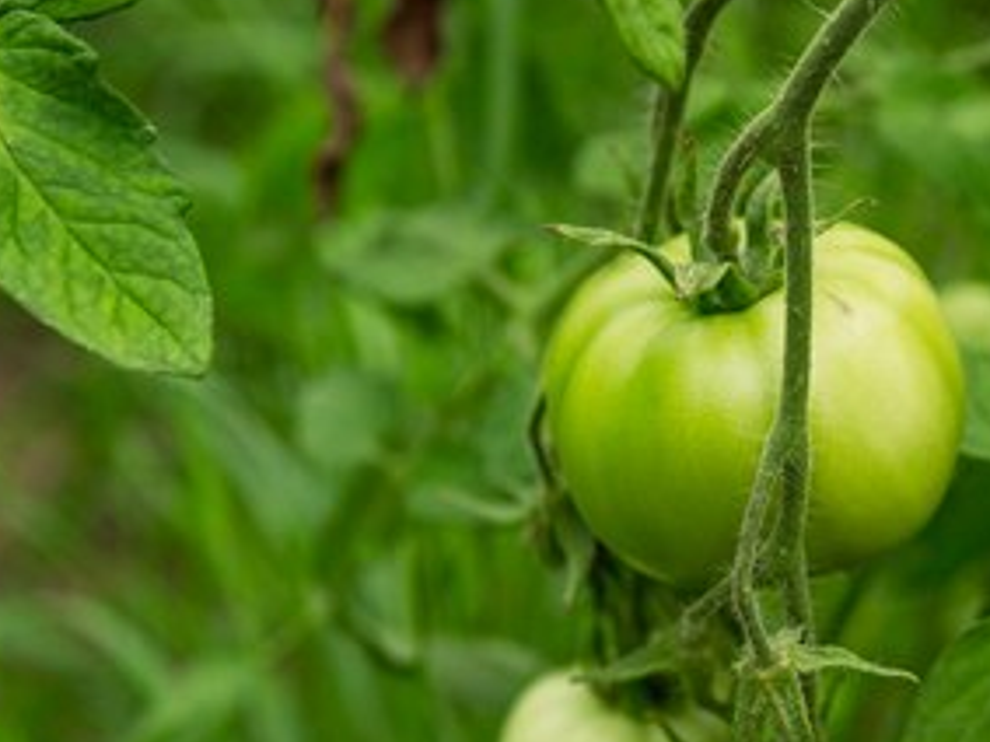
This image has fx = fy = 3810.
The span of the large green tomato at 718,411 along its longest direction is 6.7 centimetres.
